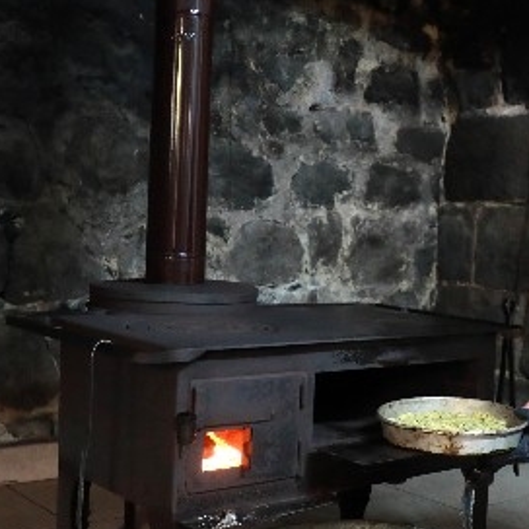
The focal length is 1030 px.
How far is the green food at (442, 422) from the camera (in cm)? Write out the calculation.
Edges: (391, 419), (509, 424)
Real size ≈ 25.3 cm
Apparent size = √((509 - 391)² + (424 - 419)²) = 118 px
Distance = focal length · real size / apparent size = 1030 · 25.3 / 118 = 220.8 cm
